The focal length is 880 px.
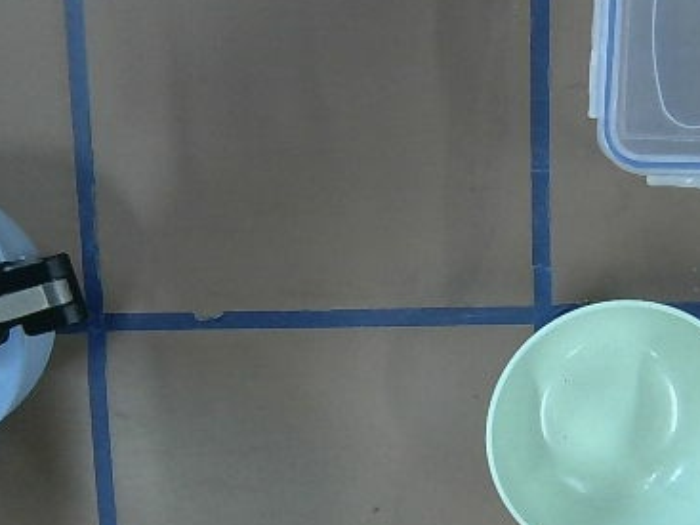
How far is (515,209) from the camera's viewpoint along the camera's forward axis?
1.540 feet

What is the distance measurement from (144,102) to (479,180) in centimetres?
18.2

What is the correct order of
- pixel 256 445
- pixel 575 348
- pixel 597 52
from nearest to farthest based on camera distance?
pixel 597 52 → pixel 575 348 → pixel 256 445

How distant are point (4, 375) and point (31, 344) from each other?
1.9 centimetres

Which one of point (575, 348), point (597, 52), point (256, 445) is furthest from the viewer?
point (256, 445)

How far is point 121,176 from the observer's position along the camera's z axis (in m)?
0.496

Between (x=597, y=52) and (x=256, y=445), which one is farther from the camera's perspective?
(x=256, y=445)

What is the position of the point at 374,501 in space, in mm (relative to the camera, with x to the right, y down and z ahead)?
(14, 135, 492)

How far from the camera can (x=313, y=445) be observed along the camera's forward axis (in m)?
0.494

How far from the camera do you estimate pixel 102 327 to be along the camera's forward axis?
50.5cm

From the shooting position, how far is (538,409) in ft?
1.537

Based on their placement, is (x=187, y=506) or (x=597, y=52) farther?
(x=187, y=506)

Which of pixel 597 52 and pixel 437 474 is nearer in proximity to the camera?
pixel 597 52

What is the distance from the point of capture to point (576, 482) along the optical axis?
0.466 metres

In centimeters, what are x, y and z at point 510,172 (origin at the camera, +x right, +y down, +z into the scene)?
(8.5, -4.8, 46.8)

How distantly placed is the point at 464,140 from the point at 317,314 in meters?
0.123

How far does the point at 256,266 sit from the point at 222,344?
48 mm

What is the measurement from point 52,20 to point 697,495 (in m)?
0.418

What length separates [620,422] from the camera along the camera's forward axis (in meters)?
0.465

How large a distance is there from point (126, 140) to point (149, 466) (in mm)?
180

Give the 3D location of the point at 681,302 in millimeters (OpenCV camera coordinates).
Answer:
(180, 21, 461)

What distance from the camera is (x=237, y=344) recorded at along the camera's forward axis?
495 mm

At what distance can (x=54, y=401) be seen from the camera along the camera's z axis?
0.511 meters
